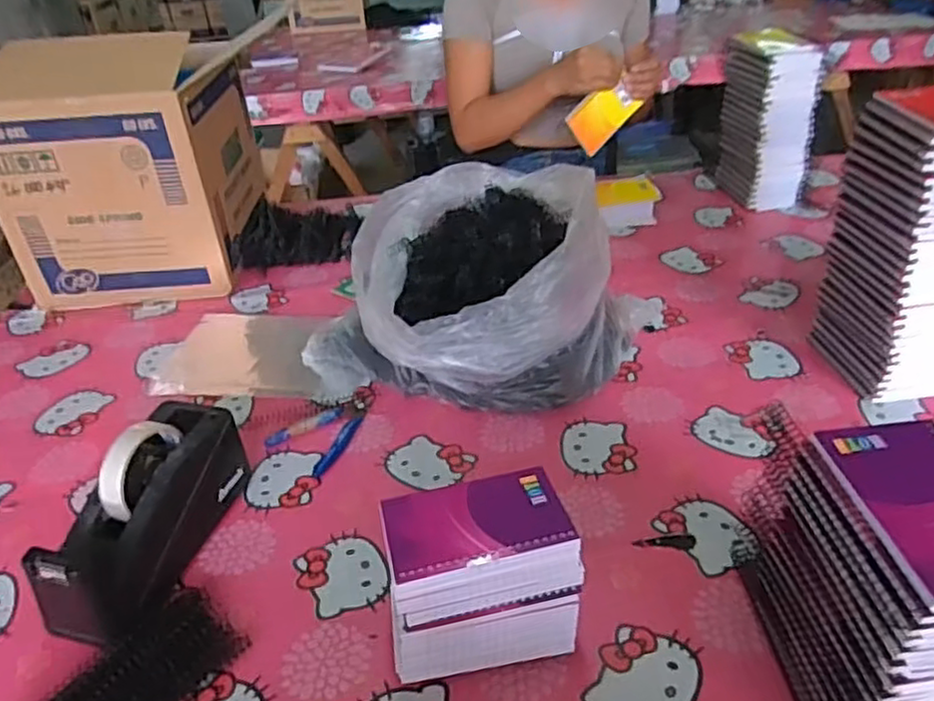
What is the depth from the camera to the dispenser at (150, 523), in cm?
58.8
